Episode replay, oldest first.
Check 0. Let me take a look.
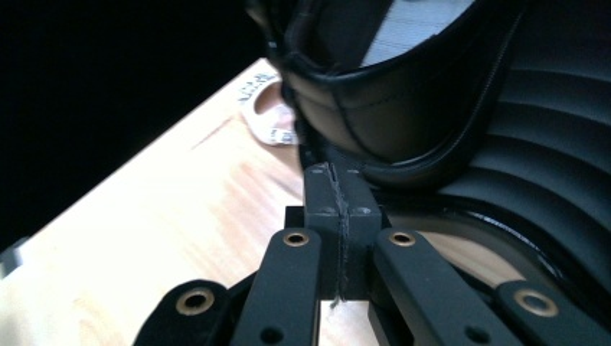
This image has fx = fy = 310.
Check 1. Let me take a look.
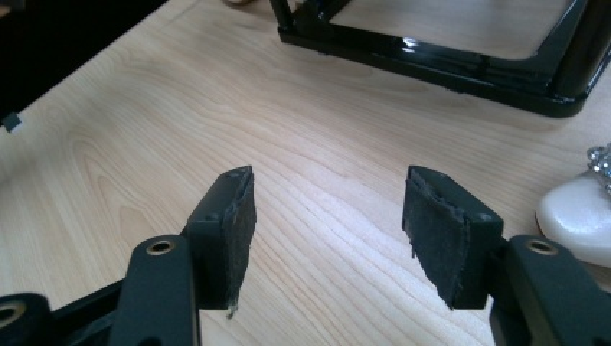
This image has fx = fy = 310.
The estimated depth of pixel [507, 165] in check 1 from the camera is 0.184 metres.
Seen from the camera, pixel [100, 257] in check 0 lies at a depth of 0.349 metres.
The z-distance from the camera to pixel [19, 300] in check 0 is 0.343 metres.
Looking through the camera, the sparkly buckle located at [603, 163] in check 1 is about 0.134 metres away.
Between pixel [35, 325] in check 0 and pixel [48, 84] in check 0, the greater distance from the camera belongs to pixel [48, 84] in check 0.
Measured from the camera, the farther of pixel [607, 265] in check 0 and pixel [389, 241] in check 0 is pixel [607, 265] in check 0.
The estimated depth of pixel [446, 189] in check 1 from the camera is 0.084 metres.
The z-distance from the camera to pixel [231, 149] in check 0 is 0.399 metres.
